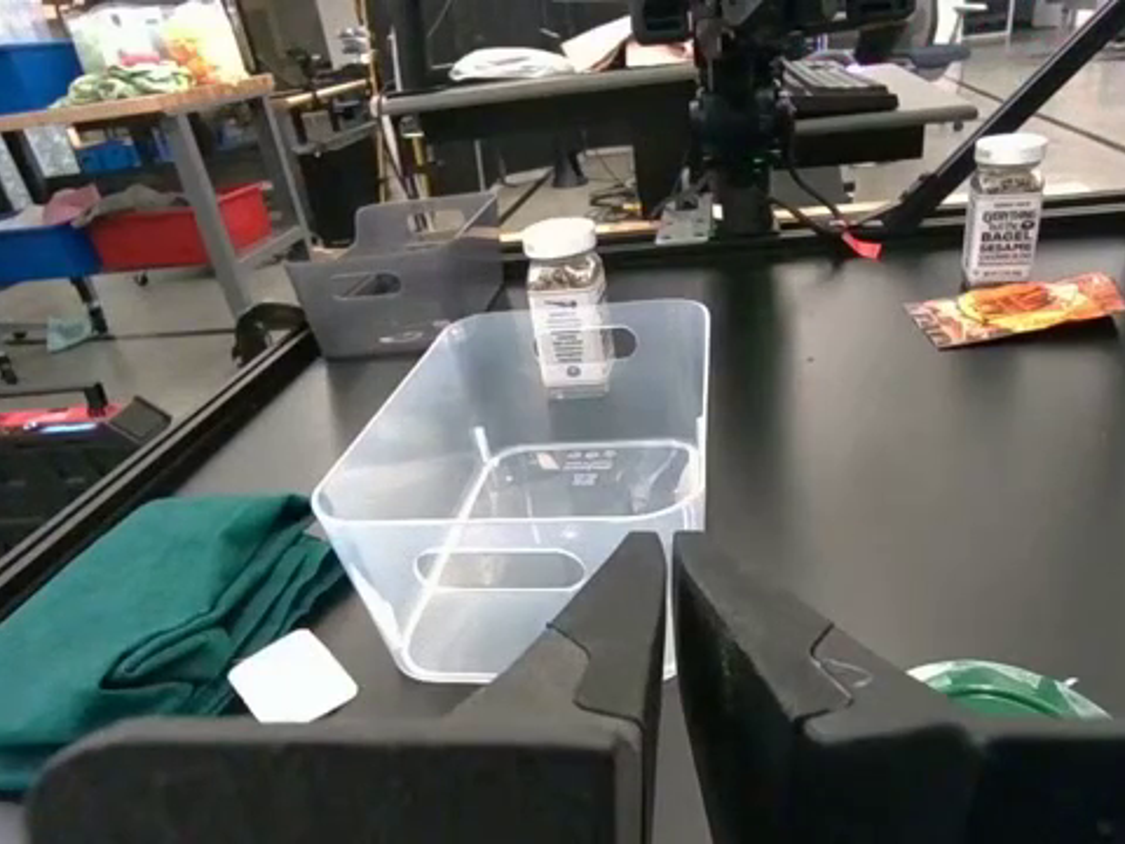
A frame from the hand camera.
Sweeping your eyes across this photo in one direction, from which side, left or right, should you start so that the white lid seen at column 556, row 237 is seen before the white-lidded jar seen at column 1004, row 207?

left

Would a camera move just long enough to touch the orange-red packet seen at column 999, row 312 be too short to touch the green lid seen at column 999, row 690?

no

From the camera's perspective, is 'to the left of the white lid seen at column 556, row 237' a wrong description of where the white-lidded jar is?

yes

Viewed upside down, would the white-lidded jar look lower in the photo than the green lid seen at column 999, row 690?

yes

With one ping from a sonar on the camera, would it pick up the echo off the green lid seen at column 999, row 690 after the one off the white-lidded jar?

no

